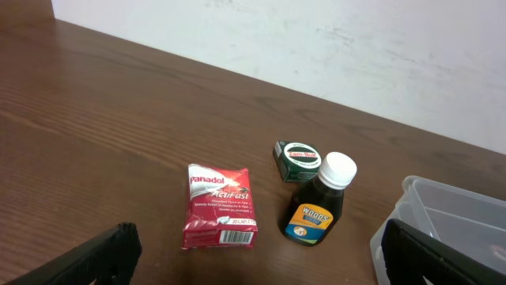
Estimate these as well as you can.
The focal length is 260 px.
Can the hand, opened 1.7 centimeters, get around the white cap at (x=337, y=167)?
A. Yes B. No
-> B
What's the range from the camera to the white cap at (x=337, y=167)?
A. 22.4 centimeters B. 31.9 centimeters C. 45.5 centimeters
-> A
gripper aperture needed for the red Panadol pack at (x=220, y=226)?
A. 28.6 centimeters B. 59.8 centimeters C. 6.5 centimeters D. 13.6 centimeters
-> C
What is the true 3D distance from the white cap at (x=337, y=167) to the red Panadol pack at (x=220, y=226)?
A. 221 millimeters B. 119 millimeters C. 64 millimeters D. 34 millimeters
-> B
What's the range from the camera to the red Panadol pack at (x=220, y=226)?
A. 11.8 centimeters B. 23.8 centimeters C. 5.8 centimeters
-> B
